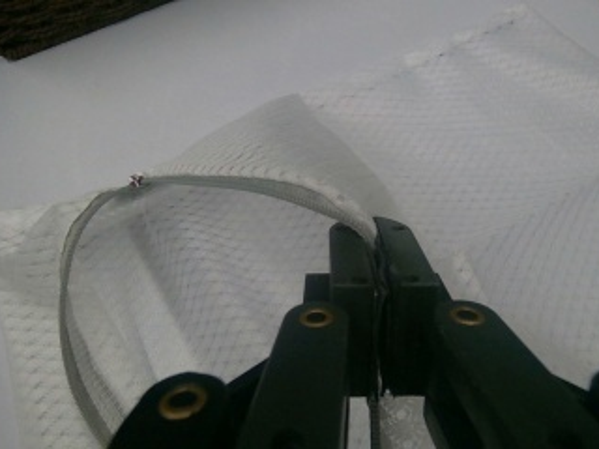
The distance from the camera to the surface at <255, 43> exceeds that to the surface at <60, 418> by 4.5 inches.
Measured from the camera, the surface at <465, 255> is 7.9 inches away.
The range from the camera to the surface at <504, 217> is 8.2 inches.
